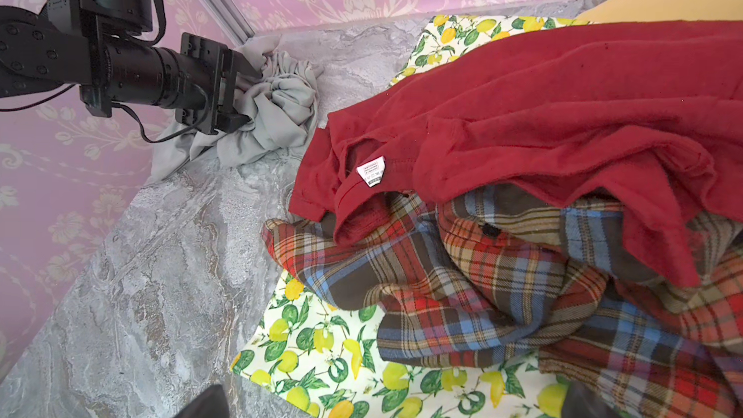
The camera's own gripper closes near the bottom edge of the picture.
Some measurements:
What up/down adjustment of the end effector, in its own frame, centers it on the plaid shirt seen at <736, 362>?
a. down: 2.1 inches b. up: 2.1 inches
a
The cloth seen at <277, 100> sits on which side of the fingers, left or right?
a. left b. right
a
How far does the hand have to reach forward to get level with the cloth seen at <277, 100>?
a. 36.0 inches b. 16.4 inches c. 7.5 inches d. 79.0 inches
b
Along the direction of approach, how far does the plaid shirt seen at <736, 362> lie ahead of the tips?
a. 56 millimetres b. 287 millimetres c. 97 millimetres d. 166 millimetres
a
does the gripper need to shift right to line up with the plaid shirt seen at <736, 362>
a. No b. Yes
b
